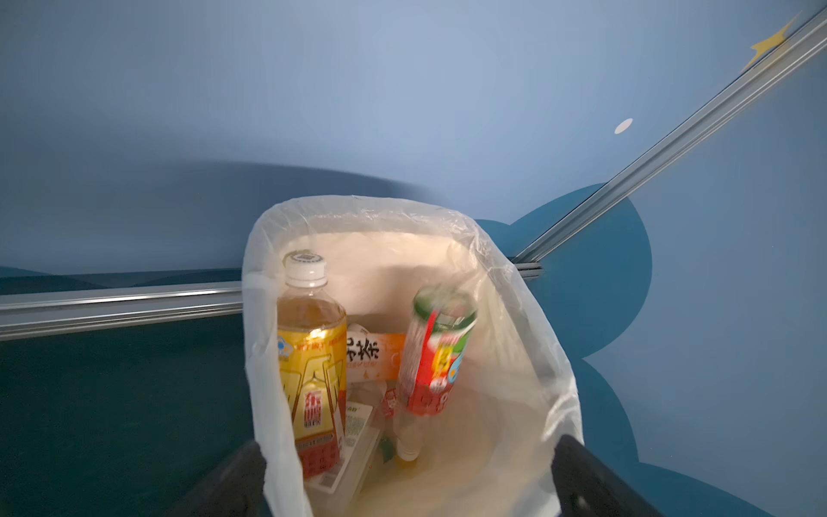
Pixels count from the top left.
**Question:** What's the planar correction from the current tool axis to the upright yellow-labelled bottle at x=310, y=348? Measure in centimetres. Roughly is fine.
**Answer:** It's 7 cm left and 5 cm down.

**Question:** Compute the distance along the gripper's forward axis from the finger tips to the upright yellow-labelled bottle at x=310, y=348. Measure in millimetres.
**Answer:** The upright yellow-labelled bottle at x=310, y=348 is 106 mm ahead.

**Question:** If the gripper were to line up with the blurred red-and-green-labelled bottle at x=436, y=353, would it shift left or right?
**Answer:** right

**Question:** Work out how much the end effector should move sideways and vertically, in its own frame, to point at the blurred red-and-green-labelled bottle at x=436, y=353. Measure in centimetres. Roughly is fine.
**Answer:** Go 3 cm right and 7 cm down.

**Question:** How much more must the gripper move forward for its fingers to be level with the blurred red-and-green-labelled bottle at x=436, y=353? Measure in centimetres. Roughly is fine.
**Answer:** 13 cm.

